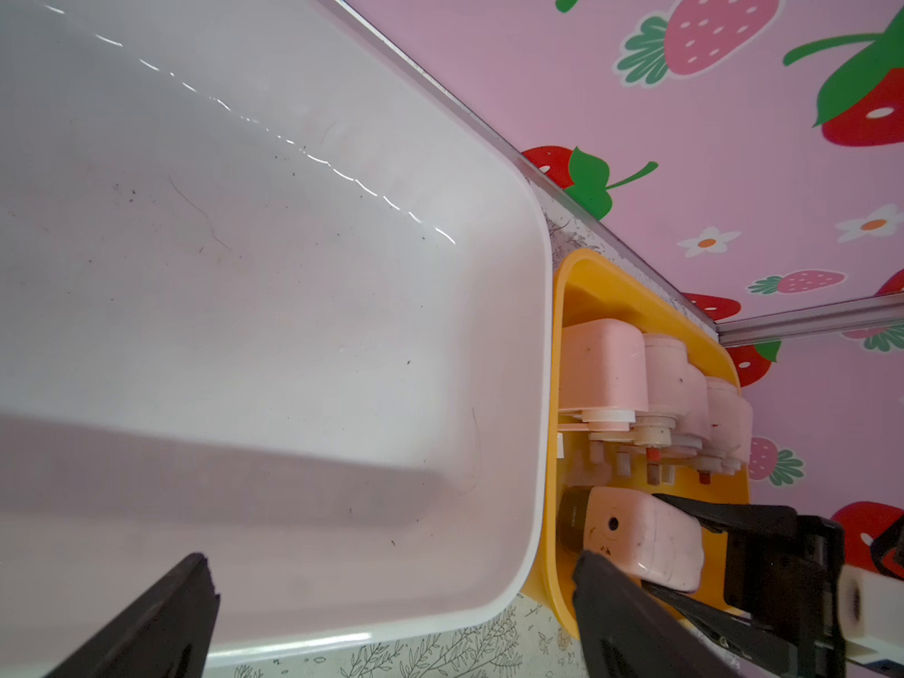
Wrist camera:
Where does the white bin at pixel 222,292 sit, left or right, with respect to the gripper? It's left for the white bin at pixel 222,292.
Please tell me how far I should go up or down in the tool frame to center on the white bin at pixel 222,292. Go 2.3 cm up.
